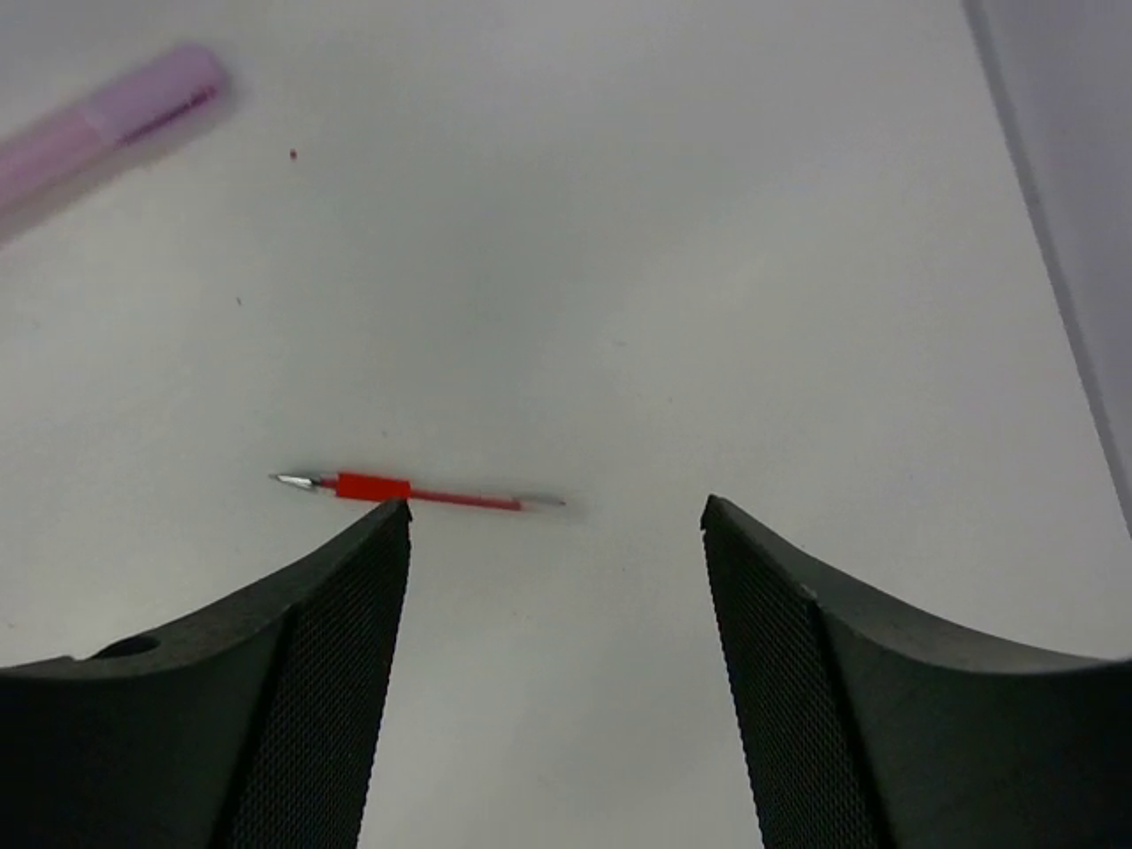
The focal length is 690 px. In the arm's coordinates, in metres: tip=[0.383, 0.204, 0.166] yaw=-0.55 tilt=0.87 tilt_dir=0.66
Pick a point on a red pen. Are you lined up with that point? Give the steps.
Red pen: at (372, 487)
Spot straight below the gripper: (415, 453)
Offset right in the picture ≈ -0.019 m
Offset up in the picture ≈ -0.013 m
Picture right, in the arm's axes = (cos(yaw), sin(yaw)) = (cos(-0.55), sin(-0.55)) = (0.853, -0.523)
Picture up, in the arm's axes = (-sin(yaw), cos(yaw)) = (0.523, 0.853)
Move = offset right · picture right + offset up · picture up = -0.019 · (0.853, -0.523) + (-0.013) · (0.523, 0.853) = (-0.023, -0.001) m
Goal = tip + move = (0.383, 0.204) + (-0.023, -0.001) = (0.360, 0.203) m
Length of the move = √((-0.023)² + (-0.001)²) = 0.023 m
Lined up (within 0.02 m)? 0.023 ≥ 0.02, so no
